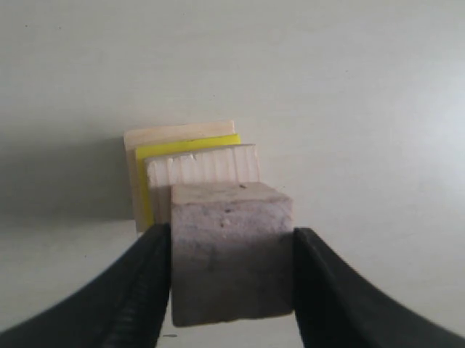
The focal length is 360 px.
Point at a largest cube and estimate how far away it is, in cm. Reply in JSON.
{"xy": [231, 228], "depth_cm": 10.9}
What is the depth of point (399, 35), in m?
0.39
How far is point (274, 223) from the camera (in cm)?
11.0
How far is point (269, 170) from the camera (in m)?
0.36
